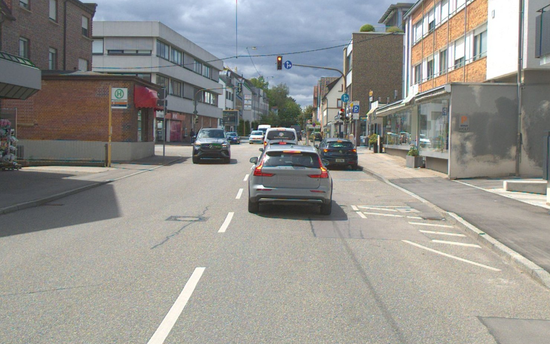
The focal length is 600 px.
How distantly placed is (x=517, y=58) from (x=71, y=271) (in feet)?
64.3

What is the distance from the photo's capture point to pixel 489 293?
6345 mm

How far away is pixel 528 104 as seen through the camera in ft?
71.5

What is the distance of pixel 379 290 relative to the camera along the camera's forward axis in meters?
6.39

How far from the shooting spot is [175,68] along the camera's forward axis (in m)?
70.3

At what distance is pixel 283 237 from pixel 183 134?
221 feet

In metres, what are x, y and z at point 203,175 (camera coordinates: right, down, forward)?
(-2.85, 0.14, 24.23)

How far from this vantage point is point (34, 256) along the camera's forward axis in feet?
27.2

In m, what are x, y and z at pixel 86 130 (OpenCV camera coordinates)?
(-9.74, -2.04, 31.42)

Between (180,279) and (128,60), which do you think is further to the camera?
(128,60)

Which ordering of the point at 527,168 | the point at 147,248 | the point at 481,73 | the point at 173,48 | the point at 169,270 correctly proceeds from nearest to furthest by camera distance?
1. the point at 169,270
2. the point at 147,248
3. the point at 527,168
4. the point at 481,73
5. the point at 173,48

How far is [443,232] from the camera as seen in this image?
36.1 feet

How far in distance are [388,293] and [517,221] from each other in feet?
21.3

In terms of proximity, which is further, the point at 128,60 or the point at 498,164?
the point at 128,60

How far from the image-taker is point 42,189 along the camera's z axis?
17.6 metres

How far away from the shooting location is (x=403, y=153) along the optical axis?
3373 centimetres

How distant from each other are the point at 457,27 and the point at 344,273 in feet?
86.8

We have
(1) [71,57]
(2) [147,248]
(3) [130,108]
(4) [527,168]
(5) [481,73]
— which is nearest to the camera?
(2) [147,248]

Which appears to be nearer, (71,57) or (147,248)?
(147,248)

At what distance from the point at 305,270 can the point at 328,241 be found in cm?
228

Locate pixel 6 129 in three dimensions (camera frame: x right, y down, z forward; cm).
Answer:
(-1000, -150, 2284)

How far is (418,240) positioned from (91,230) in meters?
5.62

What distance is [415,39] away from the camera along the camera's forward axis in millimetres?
42041
